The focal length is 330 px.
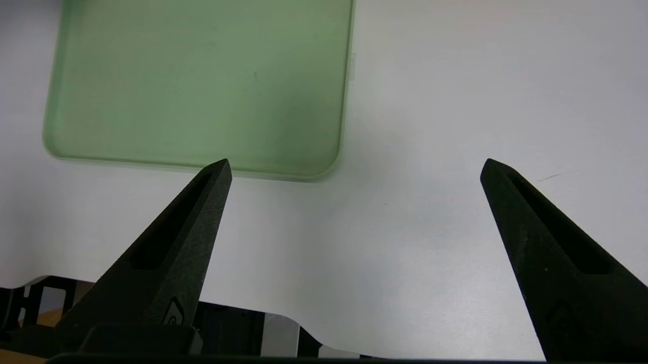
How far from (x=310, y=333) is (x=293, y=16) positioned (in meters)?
0.346

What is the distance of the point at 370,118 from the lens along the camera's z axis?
0.344 m

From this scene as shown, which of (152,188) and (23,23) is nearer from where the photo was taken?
(152,188)

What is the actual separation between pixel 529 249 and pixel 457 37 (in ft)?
1.021

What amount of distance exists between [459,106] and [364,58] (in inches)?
4.40

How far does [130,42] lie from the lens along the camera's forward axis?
0.409m

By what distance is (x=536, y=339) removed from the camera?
0.964ft

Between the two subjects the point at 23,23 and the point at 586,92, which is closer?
the point at 586,92

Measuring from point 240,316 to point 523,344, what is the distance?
0.277 m

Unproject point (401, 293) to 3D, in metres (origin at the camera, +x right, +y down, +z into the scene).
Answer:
(0.073, 0.107, 0.321)

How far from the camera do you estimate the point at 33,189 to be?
0.417m

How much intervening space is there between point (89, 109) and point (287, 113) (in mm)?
262

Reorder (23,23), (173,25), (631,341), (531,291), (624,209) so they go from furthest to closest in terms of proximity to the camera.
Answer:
(23,23) > (173,25) > (624,209) > (531,291) > (631,341)

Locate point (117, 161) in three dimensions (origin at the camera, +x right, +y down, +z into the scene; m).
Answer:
(-0.254, -0.027, 0.396)

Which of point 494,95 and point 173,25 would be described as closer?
point 494,95

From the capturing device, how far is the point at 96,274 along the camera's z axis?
388 millimetres

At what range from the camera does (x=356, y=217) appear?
1.104 ft

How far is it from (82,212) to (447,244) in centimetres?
42.6

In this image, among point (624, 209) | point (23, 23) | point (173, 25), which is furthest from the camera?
point (23, 23)

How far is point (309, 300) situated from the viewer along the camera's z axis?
33.7 cm

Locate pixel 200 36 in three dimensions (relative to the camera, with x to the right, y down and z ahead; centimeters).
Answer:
(-15.0, -17.7, 39.1)

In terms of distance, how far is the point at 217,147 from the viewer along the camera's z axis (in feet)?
1.220

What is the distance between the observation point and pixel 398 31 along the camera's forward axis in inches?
13.69
